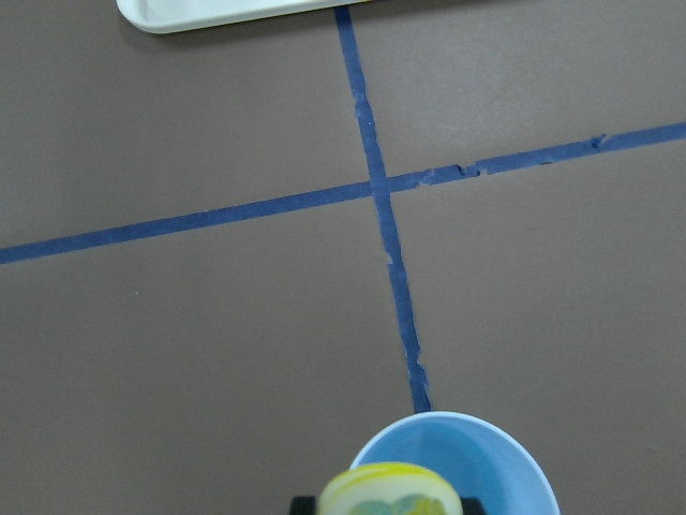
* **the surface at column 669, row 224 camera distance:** 0.273 metres
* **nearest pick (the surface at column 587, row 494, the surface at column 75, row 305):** the surface at column 587, row 494
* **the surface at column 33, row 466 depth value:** 0.268 metres
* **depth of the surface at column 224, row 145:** 0.308 metres
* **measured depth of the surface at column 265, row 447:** 0.261 metres
